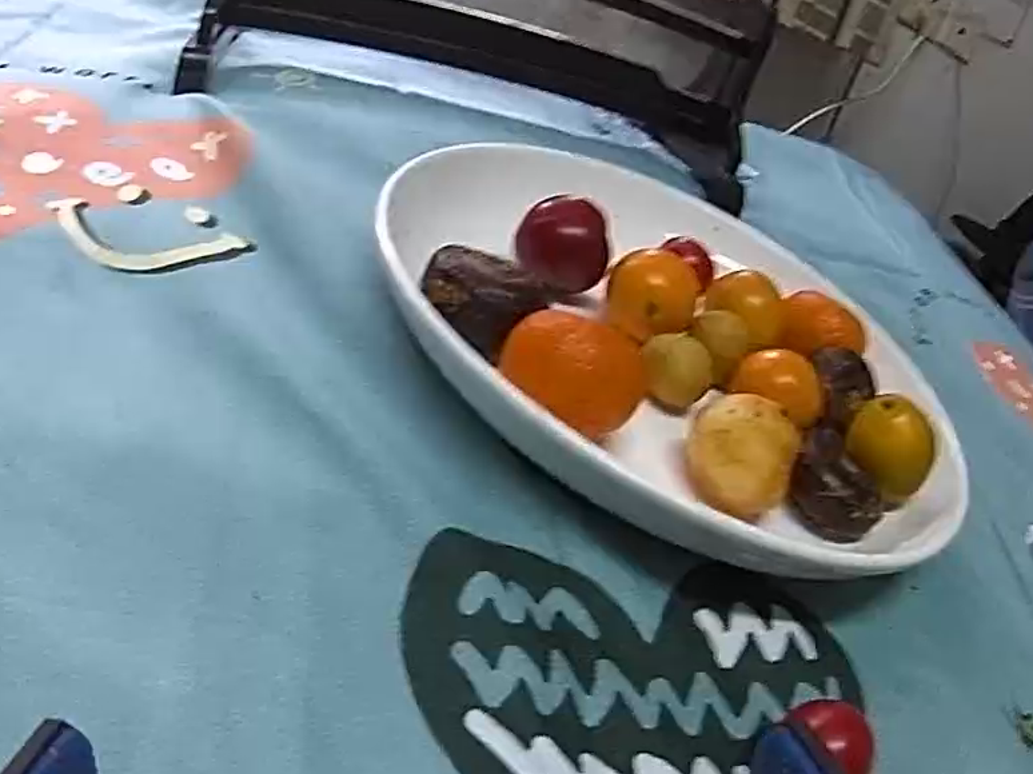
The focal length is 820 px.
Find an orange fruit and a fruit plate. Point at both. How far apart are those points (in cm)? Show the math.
Orange fruit: pixel (571, 364), depth ≈ 23.2 cm
Fruit plate: pixel (469, 196), depth ≈ 33.6 cm
Difference in the image plane ≈ 9.2 cm
Depth difference = 33.6 − 23.2 = 10.4 cm
Distance = √(difference in the image plane² + depth difference²) = √(9.2² + 10.4²) = 13.9 cm
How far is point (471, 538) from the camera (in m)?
0.221
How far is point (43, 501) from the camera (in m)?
0.190
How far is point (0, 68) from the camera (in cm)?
35.5
